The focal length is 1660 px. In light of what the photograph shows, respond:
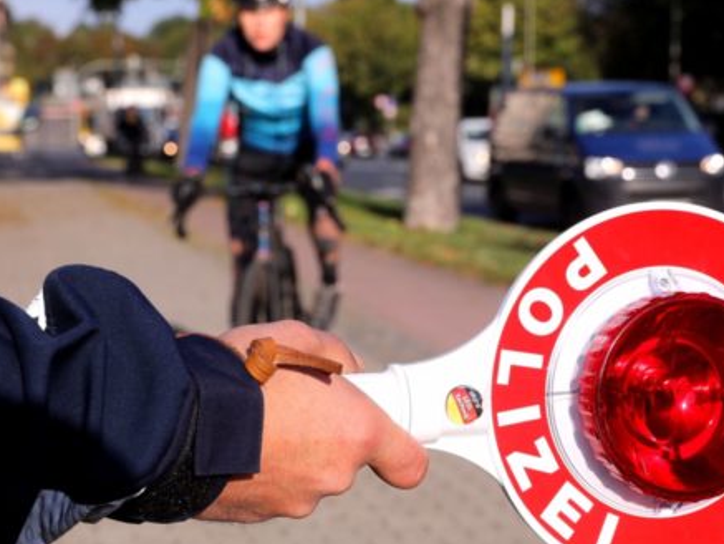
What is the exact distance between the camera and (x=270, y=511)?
4.90 feet

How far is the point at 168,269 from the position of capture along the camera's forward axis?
1572cm

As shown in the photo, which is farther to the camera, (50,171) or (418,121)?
(50,171)

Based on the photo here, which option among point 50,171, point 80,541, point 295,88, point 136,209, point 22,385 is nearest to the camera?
point 22,385

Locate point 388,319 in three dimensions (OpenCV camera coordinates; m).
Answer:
(0.19, 0.35, 12.15)

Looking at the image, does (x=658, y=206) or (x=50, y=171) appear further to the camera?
(x=50, y=171)

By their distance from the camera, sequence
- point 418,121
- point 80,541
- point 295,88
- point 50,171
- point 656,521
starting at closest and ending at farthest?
point 656,521, point 80,541, point 295,88, point 418,121, point 50,171

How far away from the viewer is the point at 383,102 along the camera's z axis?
70217 millimetres

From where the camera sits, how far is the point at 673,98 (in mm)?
19656

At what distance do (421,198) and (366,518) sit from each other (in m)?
14.8

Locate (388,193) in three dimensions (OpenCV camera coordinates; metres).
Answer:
(0.55, -1.64, 34.50)

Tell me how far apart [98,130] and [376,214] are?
182 ft

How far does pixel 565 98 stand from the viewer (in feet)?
66.9

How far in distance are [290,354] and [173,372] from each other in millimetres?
108

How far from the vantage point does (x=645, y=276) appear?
61.9 inches

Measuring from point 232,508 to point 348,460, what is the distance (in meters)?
0.11

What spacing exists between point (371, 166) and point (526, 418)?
2113 inches

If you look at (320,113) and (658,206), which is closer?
(658,206)

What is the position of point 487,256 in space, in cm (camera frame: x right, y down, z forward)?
(128, -16, 1686)

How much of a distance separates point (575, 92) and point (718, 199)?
268cm

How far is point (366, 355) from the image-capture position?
1008cm

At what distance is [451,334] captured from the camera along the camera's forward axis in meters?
11.3

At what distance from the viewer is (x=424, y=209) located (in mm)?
20848
